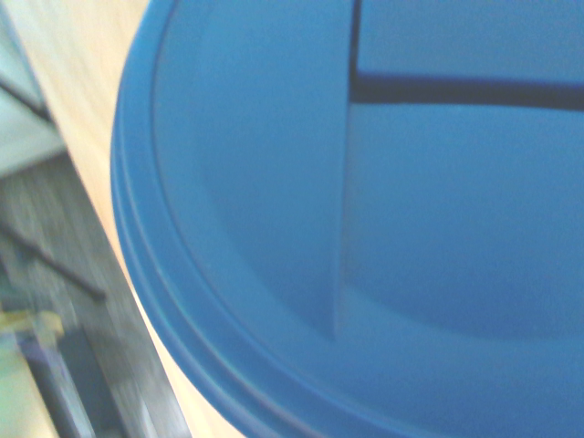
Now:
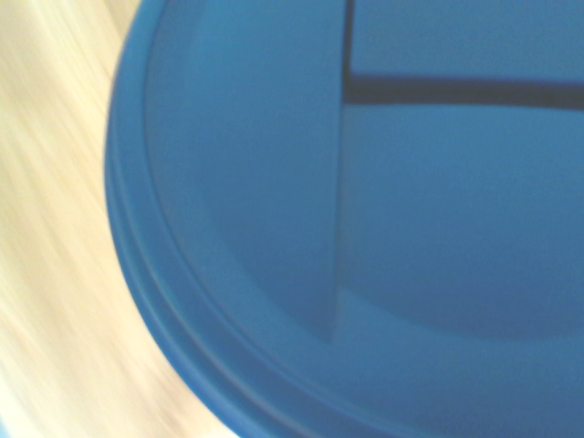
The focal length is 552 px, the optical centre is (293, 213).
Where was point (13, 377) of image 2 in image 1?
out of view
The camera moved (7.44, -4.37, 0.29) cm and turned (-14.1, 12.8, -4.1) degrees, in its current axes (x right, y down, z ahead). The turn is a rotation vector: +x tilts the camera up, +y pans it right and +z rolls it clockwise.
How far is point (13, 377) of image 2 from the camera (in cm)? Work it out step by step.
In image 1: out of view, so can't triangulate
Depth by eye ≈ 43.6 cm
